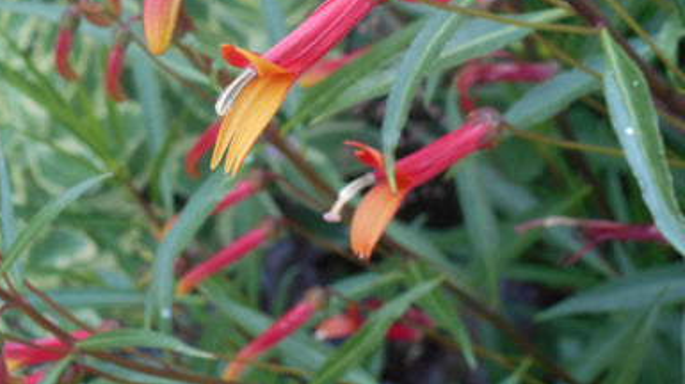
Q: Camera distance of the white stamen @ (349, 196)? Reply in plain English.
A: The depth of the white stamen @ (349, 196) is 0.228 m.
Q: From where this photo was taken, how far away is the yellow flower tip @ (249, 112)? Reply in plain English.
A: Relative to the camera, the yellow flower tip @ (249, 112) sits at a depth of 0.197 m.
Q: How much distance separates the camera from the narrow green leaf @ (388, 52)? Reply in plain English.
A: From the lens, the narrow green leaf @ (388, 52) is about 0.260 m away.
Q: Please determine whether the surface at (422, 168) is closer to the camera than the surface at (330, 20). (Y/N)
A: N
Q: Quick one: depth of the surface at (372, 212)? Reply in plain English.
A: Along the camera's viewing axis, the surface at (372, 212) is 0.227 m out.
Q: Tell me if the surface at (666, 208) is beyond 0.1 m from the camera. (Y/N)
A: Y
